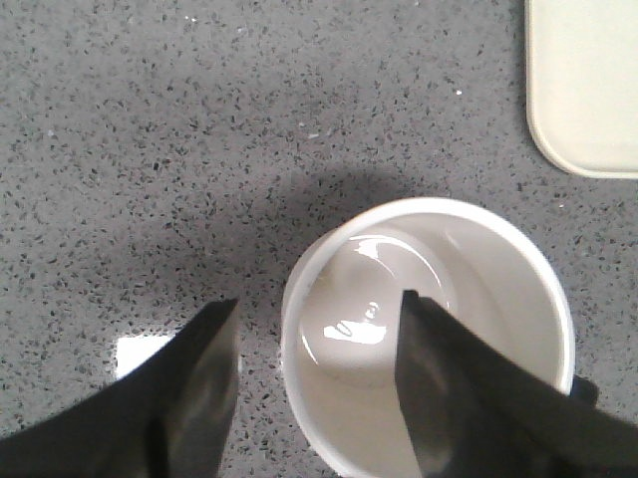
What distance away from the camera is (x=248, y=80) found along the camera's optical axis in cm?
24.1

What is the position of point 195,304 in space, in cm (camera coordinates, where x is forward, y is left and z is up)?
(23.0, 5.8, -4.1)

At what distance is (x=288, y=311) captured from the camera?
151 mm

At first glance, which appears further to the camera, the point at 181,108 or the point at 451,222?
the point at 181,108

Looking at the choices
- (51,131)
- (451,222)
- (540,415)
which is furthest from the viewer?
(51,131)

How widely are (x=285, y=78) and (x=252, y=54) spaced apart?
0.065 ft

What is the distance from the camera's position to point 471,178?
9.92 inches

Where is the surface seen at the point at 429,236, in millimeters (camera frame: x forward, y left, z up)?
(217, -49, -9)

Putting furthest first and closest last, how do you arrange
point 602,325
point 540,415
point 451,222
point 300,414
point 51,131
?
point 602,325 → point 51,131 → point 451,222 → point 300,414 → point 540,415

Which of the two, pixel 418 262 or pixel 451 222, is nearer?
pixel 451 222

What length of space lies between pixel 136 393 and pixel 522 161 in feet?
0.76

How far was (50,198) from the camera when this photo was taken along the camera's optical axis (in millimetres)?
225

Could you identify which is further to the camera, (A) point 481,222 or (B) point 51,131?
(B) point 51,131

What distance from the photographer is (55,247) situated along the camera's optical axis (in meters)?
0.22

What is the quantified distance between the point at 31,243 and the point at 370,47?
187 mm

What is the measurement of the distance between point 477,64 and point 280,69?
0.10 m

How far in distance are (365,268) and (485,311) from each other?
61 mm

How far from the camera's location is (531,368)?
171 millimetres

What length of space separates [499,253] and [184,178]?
0.476 feet

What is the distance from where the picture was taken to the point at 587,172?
0.809ft

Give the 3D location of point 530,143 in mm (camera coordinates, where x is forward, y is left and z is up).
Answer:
(257, -110, 38)

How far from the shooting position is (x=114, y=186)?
9.03 inches

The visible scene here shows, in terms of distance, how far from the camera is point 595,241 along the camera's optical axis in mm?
258
